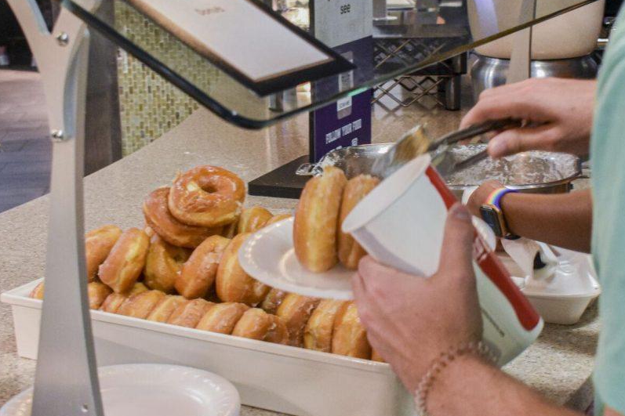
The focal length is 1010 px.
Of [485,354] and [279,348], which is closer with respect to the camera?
[485,354]

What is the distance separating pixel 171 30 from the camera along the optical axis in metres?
0.75

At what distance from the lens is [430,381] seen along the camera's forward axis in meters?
0.79

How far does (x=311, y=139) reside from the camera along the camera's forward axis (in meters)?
2.05

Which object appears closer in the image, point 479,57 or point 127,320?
point 127,320

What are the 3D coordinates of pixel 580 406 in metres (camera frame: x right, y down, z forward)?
(0.34, 0.25, 1.27)

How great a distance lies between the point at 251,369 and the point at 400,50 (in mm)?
411

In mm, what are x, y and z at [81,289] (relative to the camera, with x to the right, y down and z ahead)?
(-200, 71, 889)

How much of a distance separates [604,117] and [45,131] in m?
5.99

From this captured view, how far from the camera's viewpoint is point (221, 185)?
143 centimetres

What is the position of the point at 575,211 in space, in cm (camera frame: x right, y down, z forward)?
(32, 0, 121)

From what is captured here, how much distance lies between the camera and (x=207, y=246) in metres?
1.34

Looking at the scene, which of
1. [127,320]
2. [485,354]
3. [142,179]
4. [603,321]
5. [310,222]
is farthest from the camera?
[142,179]

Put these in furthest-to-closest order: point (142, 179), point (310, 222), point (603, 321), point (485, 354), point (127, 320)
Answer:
point (142, 179) → point (127, 320) → point (310, 222) → point (485, 354) → point (603, 321)

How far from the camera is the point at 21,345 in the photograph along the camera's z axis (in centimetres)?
133

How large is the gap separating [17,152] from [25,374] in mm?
4723

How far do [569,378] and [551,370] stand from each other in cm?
3

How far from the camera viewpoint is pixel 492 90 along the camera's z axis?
120 cm

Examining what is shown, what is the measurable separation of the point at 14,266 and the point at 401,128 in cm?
123

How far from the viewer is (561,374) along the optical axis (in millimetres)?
1271

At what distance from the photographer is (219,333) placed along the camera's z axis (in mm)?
1192

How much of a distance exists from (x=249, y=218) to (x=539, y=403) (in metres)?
0.75

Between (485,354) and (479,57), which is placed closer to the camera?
(485,354)
